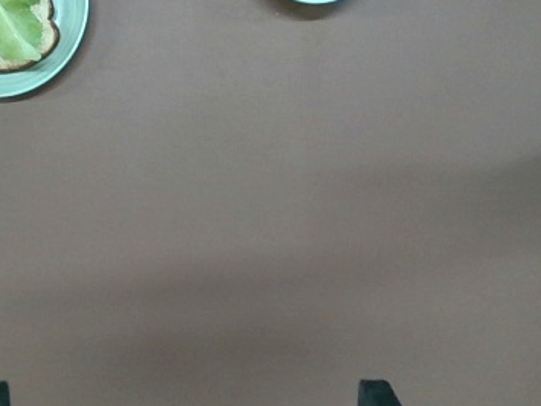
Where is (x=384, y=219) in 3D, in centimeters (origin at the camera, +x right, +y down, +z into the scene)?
(12.6, 1.7, 67.1)

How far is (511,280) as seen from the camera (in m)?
0.696

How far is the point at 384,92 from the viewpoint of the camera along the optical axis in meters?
0.654

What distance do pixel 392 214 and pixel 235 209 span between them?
0.175 m

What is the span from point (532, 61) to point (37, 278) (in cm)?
59.7

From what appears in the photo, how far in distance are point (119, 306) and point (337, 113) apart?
0.320 metres

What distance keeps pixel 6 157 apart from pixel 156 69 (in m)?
0.188

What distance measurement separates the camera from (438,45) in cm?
65.5

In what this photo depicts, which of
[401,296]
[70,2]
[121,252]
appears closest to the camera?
[70,2]

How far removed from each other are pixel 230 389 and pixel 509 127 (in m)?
0.428

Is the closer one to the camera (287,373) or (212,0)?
(212,0)

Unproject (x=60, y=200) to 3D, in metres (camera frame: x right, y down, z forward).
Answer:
(-0.229, -0.002, 0.627)

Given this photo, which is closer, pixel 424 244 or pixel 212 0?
pixel 212 0

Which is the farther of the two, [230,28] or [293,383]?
[293,383]

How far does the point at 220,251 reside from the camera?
654mm

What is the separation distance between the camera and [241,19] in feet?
2.057

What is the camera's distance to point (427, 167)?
670mm

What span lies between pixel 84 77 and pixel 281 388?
408 millimetres

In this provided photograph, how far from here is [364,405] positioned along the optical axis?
0.147 metres

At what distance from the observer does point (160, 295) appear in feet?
2.139

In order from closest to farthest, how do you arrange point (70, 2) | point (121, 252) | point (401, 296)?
point (70, 2)
point (121, 252)
point (401, 296)

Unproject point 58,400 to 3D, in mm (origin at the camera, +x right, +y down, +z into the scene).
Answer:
(-237, 220, 653)

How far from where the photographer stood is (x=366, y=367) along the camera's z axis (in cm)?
68.8
